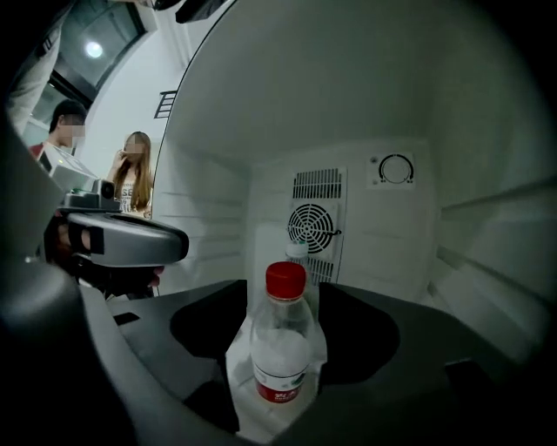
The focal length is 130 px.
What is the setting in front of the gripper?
Inside a white fridge

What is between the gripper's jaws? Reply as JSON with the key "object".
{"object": "clear plastic bottle"}

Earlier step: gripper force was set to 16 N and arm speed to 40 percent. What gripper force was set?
16 N

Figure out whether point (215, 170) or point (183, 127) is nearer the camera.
Point (183, 127) is nearer.

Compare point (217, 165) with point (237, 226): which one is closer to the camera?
That would be point (217, 165).

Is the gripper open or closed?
Open, around a bottle

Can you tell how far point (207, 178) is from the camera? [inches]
10.1 inches or so.

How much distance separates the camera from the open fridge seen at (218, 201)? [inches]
The open fridge seen at (218, 201) sits about 11.0 inches away.

